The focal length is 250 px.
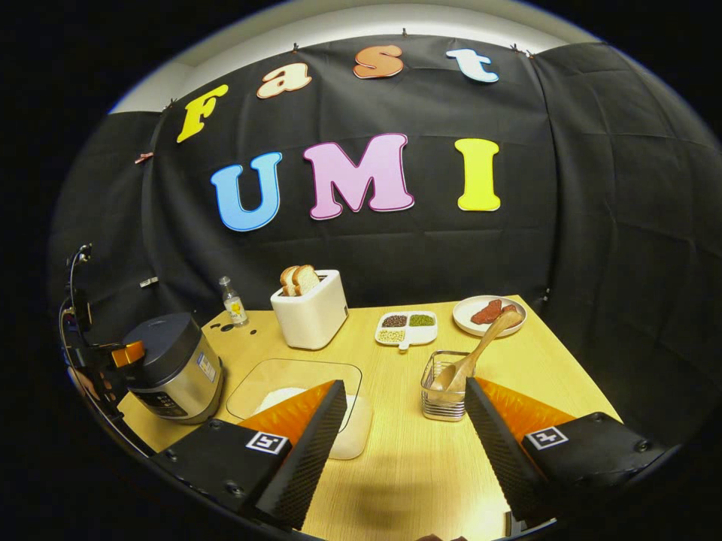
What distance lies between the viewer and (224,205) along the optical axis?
2.732ft

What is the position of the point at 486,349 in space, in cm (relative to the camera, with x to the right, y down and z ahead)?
(27.1, 20.1, 45.6)

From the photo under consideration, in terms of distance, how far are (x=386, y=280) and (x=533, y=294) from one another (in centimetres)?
62.8

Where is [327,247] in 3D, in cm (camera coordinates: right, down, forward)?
(-11.9, -9.1, 84.3)

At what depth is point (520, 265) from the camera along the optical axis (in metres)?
0.788

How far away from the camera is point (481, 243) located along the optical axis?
783 millimetres

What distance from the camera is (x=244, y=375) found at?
0.506 metres

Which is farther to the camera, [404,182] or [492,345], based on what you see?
[404,182]

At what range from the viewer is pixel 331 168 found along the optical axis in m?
0.760

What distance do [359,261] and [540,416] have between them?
31.17 inches

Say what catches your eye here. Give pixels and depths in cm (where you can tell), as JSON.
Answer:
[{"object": "divided dish", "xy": [407, 327], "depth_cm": 60.5}, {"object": "small bottle", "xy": [229, 299], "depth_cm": 72.7}, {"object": "chopstick holder", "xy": [444, 391]}, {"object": "toaster", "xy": [310, 308], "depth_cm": 55.9}, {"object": "counter", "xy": [401, 451], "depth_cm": 26.0}, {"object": "plate", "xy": [466, 314], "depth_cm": 61.5}]

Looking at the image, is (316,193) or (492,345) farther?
(316,193)

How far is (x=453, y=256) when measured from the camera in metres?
0.806

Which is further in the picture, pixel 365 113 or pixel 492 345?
pixel 365 113

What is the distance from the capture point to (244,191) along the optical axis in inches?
31.94

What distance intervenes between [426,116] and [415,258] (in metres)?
0.604

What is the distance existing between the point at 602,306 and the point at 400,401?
2.624 ft

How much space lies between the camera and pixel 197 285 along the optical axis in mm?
939
